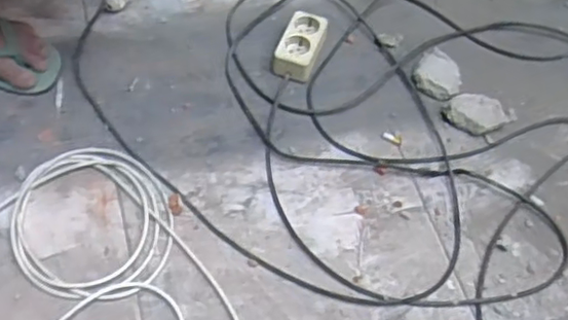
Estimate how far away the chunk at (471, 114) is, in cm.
94.0
